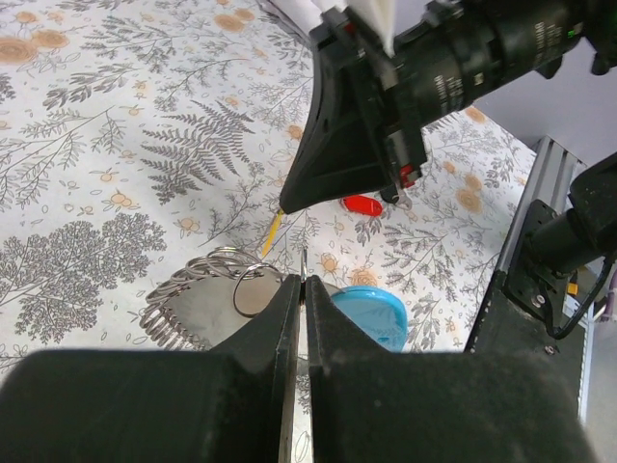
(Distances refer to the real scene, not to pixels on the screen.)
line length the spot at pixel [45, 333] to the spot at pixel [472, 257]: 40.7 cm
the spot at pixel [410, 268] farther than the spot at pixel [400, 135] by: 17.0 cm
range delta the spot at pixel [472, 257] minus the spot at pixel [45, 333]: 18.5 cm
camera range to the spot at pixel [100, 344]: 25.1 cm
